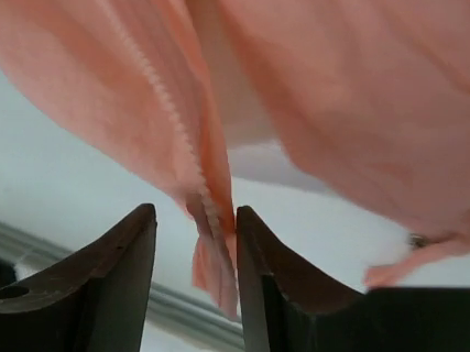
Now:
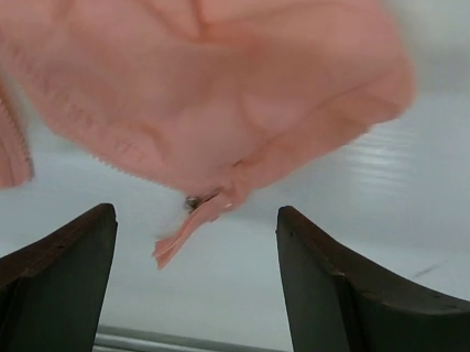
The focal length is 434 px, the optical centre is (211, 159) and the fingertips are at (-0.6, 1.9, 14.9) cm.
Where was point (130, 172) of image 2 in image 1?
[359, 204]
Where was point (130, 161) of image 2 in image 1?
[368, 196]
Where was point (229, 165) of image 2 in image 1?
out of view
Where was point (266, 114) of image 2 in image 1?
out of view
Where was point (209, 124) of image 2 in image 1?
[463, 171]
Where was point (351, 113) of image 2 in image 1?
out of view
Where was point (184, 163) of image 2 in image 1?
[421, 203]
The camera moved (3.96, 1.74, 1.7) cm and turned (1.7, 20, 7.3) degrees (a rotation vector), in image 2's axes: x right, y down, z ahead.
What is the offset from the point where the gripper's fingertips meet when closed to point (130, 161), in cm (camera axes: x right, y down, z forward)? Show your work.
In image 1: (368, 196)
Lens distortion: small
Without the rotation = (368, 196) rotated by (-1.7, -20, -7.3) degrees = (215, 197)
Disparity in x = 215 - 130 = 85 px
Pixels from centre = 215 - 211 = 4 px
Depth = (focal length · move right - pixels from centre · move ahead) / disparity = (434 · 3.96 - 4 · 1.7) / 85 = (1718.64 - 6.8) / 85 = 1711.84 / 85 = 20.1 cm
Right of the camera = (x - centre x) · depth / focal length = (130 - 211) · 20.1 / 434 = -3.8 cm
Down from the camera = (y - centre y) · depth / focal length = (161 - 159) · 20.1 / 434 = 0.1 cm
Offset = (right, down, depth) - fingertips = (-3.8, 0.1, 20.1) - (-0.6, 1.9, 14.9) = (-3.2, -1.8, 5.2) cm
Between the fingers? no
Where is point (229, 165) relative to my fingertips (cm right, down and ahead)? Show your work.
In image 1: out of view, so can't triangulate
Depth ≈ 20.7 cm
Right of the camera = (x - centre x) · depth / focal length = (229 - 211) · 20.7 / 434 = 0.9 cm
Down from the camera = (y - centre y) · depth / focal length = (165 - 159) · 20.7 / 434 = 0.3 cm
Offset = (right, down, depth) - fingertips = (0.9, 0.3, 20.7) - (-0.6, 1.9, 14.9) = (1.5, -1.6, 5.8) cm
Between the fingers? no
